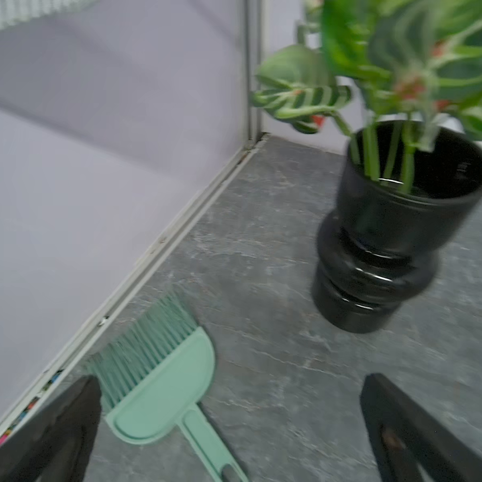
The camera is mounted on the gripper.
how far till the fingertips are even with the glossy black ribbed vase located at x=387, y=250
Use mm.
about 122 millimetres
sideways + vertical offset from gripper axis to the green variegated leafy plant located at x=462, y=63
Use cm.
right by 7.9 centimetres, up by 9.6 centimetres
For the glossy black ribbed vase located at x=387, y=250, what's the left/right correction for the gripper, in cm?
right by 12.6 centimetres
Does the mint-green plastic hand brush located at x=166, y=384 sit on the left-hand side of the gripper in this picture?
yes
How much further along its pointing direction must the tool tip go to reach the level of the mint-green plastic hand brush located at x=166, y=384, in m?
about 0.118 metres
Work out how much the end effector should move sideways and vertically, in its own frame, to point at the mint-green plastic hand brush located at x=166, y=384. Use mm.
left by 59 millimetres, down by 158 millimetres
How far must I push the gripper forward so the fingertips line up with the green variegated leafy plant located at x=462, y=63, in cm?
about 4.3 centimetres
